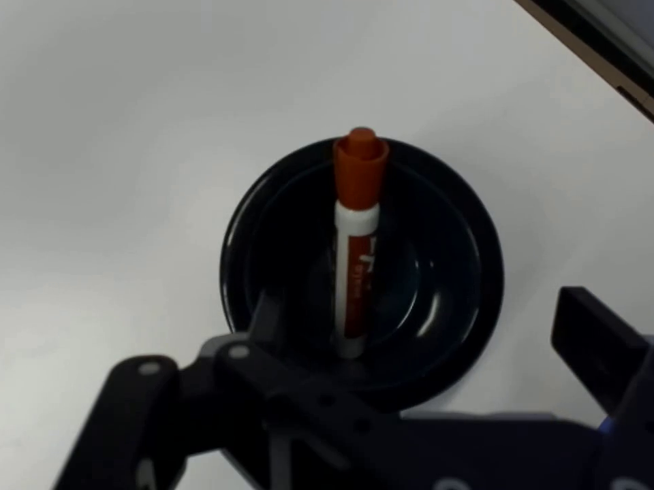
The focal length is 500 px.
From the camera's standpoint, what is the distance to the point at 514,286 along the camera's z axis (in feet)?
0.912

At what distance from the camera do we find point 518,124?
286 mm

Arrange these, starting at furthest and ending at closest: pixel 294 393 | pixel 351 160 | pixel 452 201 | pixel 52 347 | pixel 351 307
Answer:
pixel 52 347 > pixel 351 307 > pixel 452 201 > pixel 351 160 > pixel 294 393

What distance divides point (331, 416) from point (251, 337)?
0.043m

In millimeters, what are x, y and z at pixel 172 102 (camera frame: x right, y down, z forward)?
(-85, -79, 276)

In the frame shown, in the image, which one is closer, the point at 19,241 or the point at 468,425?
the point at 468,425

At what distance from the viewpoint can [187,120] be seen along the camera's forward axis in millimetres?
276

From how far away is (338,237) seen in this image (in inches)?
7.62

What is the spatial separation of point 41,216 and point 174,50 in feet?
0.380

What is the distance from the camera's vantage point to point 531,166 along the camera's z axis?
0.284 meters

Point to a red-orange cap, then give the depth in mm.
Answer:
[360,176], 170 mm

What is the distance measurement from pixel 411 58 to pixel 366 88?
3.2 cm

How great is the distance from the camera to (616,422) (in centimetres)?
8.6

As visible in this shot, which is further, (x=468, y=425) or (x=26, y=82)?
(x=26, y=82)

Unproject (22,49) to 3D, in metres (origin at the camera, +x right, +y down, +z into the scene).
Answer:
(-0.167, -0.108, 0.274)

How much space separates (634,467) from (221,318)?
22.0cm

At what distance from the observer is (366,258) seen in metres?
0.197

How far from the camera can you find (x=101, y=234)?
268mm
